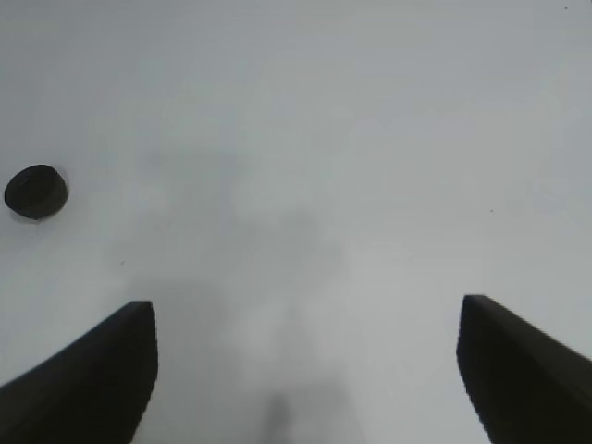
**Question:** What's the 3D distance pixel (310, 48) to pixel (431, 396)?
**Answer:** approximately 34.9 centimetres

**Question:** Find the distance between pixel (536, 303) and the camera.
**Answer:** approximately 34.2 centimetres

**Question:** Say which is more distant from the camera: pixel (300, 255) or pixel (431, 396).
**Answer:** pixel (300, 255)

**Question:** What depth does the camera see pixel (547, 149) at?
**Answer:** approximately 40.9 centimetres

